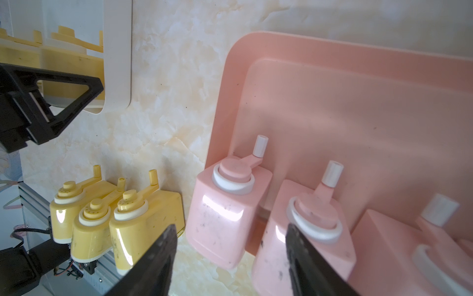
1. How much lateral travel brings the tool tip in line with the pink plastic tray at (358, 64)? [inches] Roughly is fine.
Best guess: 4 inches to the right.
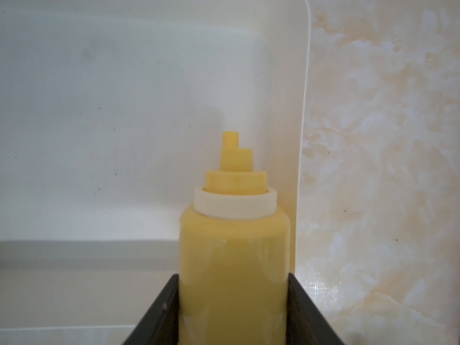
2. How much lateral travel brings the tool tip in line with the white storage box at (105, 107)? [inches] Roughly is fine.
Best guess: 3 inches to the left.
